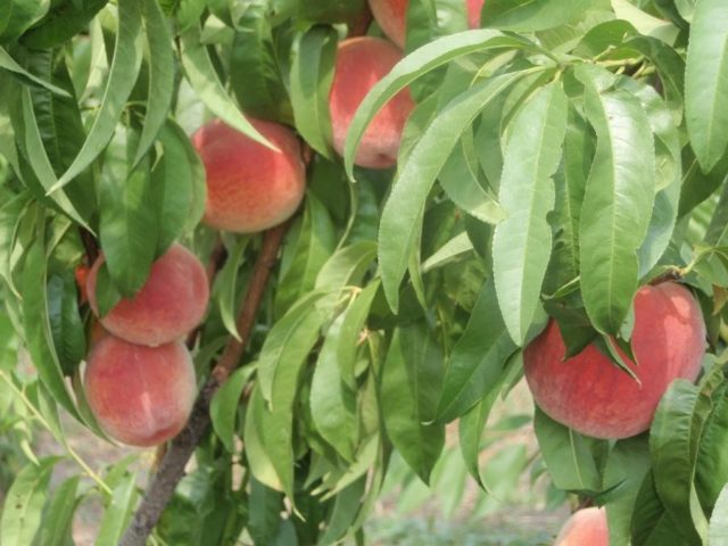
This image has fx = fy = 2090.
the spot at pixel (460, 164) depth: 34.5 in.
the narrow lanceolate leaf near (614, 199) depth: 31.1 in.
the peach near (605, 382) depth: 37.4 in.
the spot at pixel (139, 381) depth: 46.3 in.
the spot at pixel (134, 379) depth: 46.2 in.
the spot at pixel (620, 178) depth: 31.1 in.
